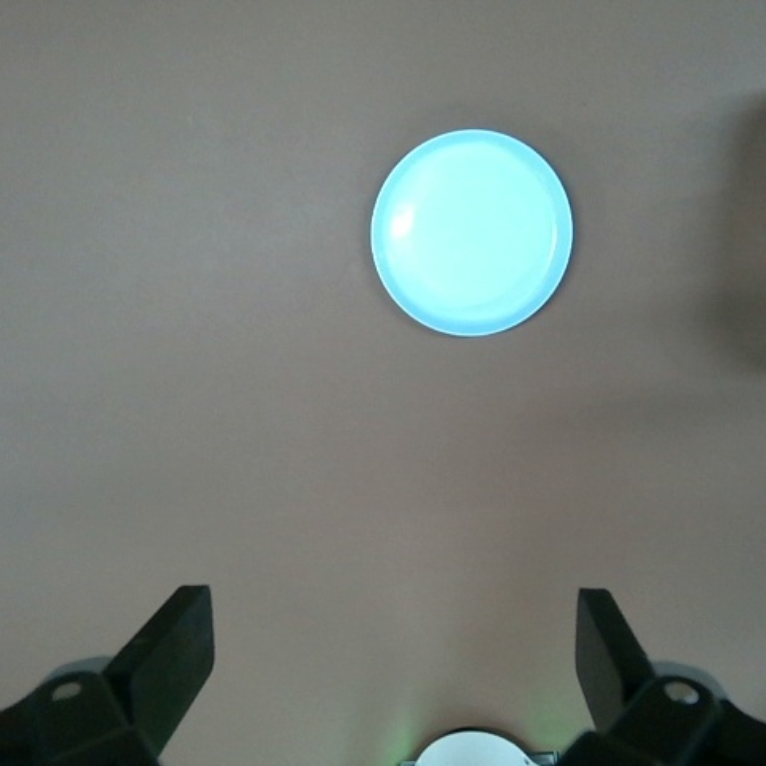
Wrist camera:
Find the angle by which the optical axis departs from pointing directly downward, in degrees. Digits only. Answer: 15
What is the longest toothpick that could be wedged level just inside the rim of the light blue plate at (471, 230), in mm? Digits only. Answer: 171
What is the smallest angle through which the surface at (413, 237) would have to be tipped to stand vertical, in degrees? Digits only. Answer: 87
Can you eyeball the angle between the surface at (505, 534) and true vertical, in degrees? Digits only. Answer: 90
